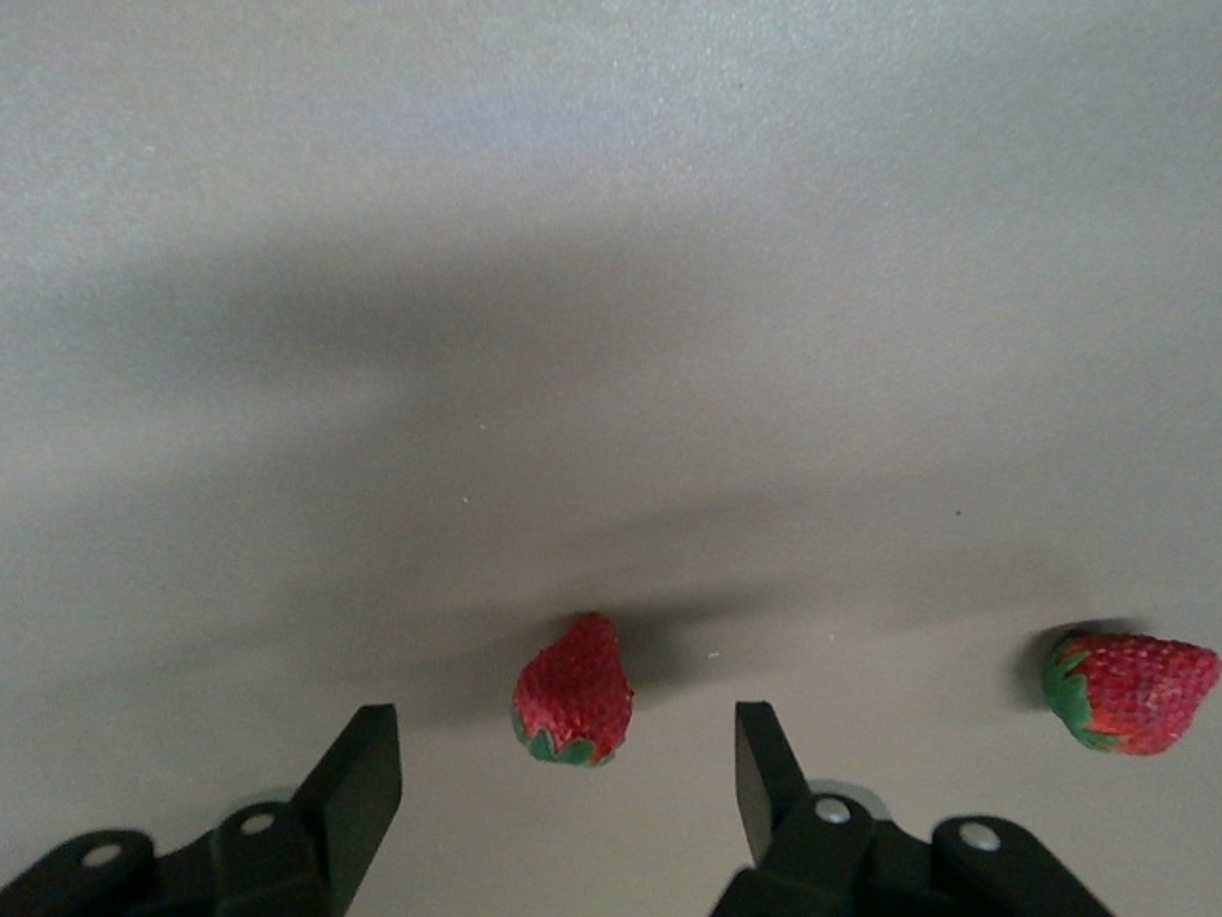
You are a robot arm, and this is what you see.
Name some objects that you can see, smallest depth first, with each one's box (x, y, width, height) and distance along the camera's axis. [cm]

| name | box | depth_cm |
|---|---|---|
| red strawberry | [514, 613, 120, 153] | 17.5 |
| red strawberry | [1043, 632, 179, 123] | 18.4 |

